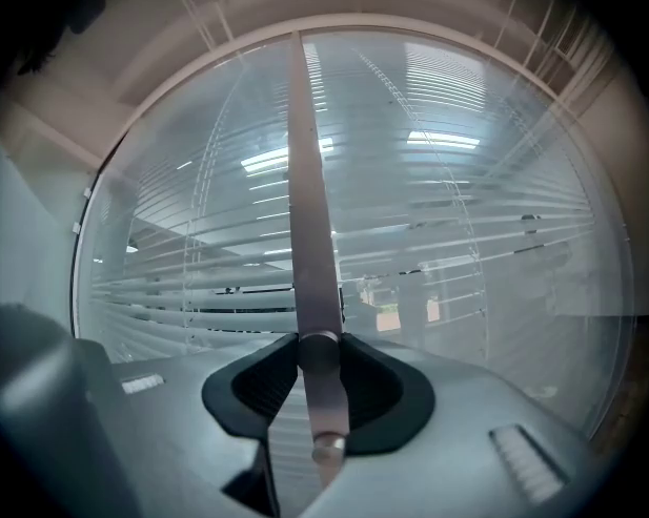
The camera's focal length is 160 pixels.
Prompt: Guess how far the tilt knob at column 319, row 367 is from the lens. I need it in cm. Answer in JSON.
Response: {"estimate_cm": 9.8}

Prompt: Length of the straight line joining the tilt knob at column 319, row 367 and the spot at column 299, row 244 in cm? Answer in JSON.
Response: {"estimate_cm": 8.9}

Prompt: Not the pixel distance, the real one: how far is the spot at column 275, row 368 from the spot at column 329, row 303 in cm? Answer in JSON.
Response: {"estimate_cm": 5.4}

